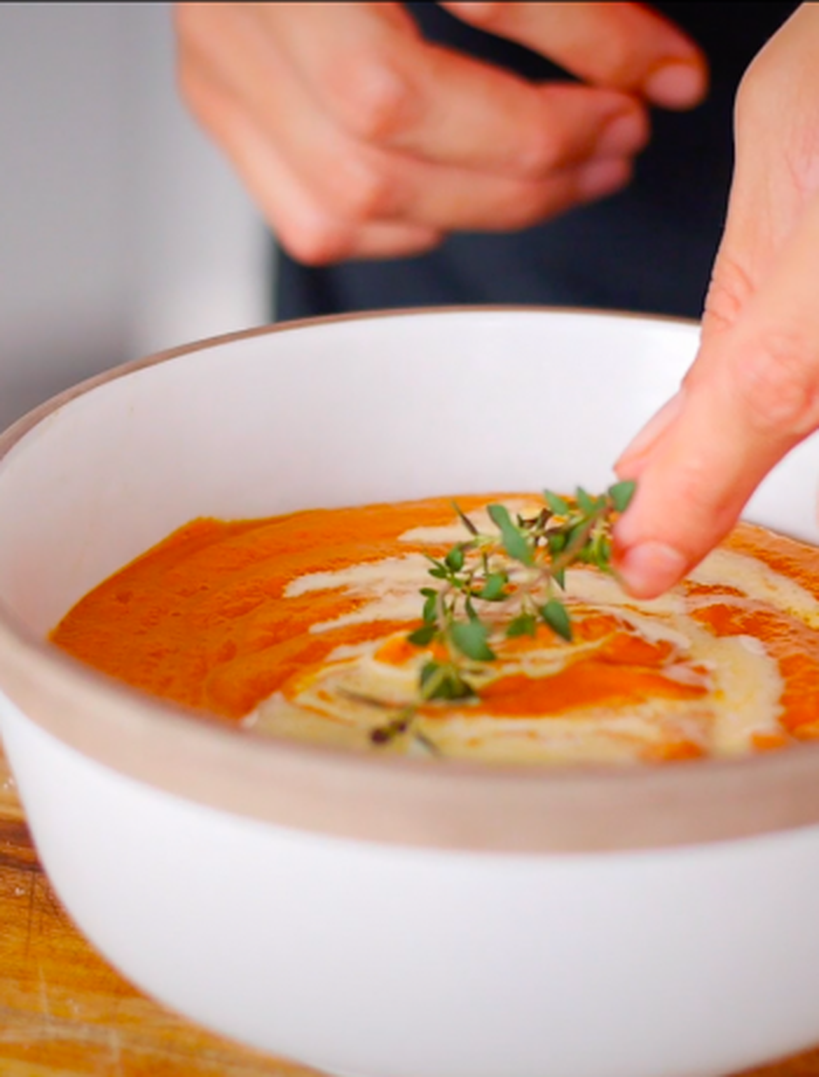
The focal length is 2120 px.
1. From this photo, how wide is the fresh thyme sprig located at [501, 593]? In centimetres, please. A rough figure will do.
2 centimetres
